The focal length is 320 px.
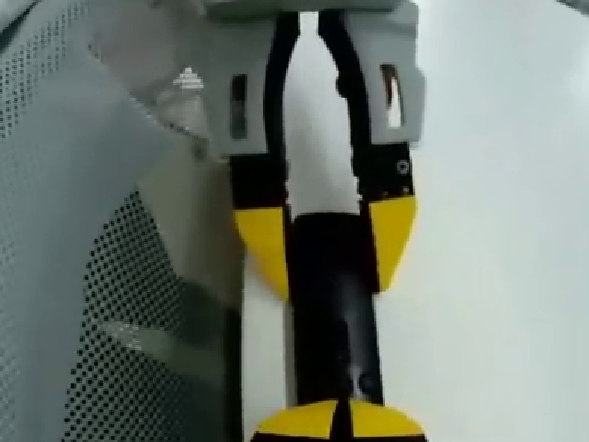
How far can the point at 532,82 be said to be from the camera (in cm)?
23.6

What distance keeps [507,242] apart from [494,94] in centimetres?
15.1

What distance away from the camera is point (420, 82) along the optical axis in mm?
111

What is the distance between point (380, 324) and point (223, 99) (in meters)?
0.123

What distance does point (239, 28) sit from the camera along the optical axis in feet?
0.356

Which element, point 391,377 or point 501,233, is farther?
point 501,233

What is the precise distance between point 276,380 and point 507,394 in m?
0.116

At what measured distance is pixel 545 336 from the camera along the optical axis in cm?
12.5

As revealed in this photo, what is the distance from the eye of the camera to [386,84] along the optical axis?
0.377 feet

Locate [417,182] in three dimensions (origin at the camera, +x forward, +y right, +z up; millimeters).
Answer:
(182, 73, 24)

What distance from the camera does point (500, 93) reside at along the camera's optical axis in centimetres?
22.5

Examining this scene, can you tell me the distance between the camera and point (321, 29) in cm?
12.1

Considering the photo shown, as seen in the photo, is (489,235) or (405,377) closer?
(405,377)

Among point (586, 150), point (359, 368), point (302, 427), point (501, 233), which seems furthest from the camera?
point (586, 150)

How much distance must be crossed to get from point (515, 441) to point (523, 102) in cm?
26.8

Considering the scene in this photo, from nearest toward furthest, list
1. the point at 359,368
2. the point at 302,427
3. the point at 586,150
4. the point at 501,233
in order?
the point at 302,427, the point at 359,368, the point at 501,233, the point at 586,150

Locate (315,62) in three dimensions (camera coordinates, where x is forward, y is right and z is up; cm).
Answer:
(25.4, 1.4, 13.8)

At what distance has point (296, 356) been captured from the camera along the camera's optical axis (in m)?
0.129

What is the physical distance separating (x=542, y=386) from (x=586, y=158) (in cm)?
20.1

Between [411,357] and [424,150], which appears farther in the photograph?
[424,150]

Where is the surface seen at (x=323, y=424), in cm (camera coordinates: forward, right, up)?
(8.0, 0.7, -6.0)

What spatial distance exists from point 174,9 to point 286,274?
184 millimetres

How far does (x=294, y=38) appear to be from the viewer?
0.125 meters
